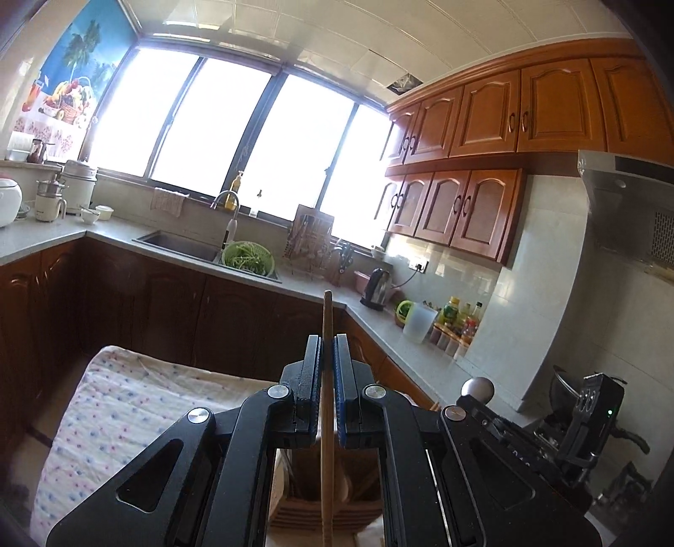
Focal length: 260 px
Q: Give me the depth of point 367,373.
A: Roughly 0.3 feet.
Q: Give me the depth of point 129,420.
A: Roughly 0.9 feet.
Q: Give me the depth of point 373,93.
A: Roughly 5.5 feet.
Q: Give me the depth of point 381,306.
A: Roughly 4.8 feet.
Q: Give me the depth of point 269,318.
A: Roughly 4.2 feet.
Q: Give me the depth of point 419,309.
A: Roughly 3.6 feet.
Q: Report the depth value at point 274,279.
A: Roughly 4.4 feet.
